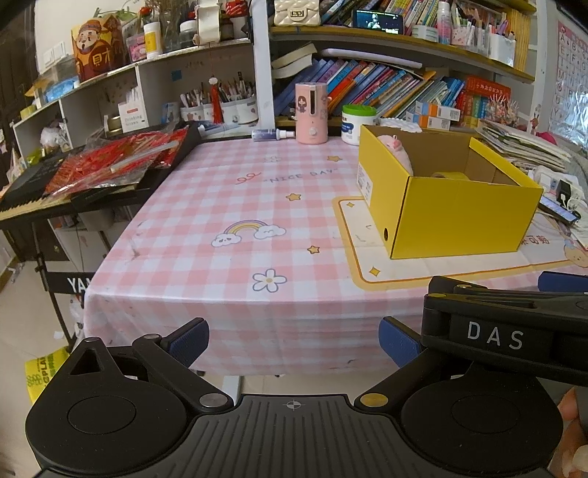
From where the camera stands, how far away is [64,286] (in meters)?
0.885

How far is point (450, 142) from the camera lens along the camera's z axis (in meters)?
0.430

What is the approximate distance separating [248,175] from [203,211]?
144 millimetres

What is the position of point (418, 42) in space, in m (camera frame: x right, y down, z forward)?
(0.350, -0.601, 0.551)

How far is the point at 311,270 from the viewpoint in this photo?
330 mm

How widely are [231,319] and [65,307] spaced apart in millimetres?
1282

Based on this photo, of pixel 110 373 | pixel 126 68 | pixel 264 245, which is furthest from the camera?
pixel 126 68

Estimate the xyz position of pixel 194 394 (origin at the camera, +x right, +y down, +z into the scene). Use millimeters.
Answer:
(-26, 37, 61)

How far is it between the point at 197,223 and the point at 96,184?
0.287 m

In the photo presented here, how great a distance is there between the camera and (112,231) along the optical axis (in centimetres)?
104.1

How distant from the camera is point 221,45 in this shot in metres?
0.609

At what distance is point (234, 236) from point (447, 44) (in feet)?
2.759

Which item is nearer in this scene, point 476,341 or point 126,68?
point 476,341

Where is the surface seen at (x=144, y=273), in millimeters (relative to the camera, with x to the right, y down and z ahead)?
(-204, 27, 333)

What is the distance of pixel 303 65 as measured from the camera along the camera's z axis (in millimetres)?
643

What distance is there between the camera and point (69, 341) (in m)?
0.985

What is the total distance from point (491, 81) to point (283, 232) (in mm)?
979

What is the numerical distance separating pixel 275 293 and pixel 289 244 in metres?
0.087

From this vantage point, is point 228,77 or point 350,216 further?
point 228,77

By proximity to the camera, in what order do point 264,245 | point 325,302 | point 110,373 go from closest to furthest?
point 110,373, point 325,302, point 264,245

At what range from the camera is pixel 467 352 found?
0.075m

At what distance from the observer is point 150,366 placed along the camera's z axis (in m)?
0.072

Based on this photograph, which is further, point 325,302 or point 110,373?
point 325,302
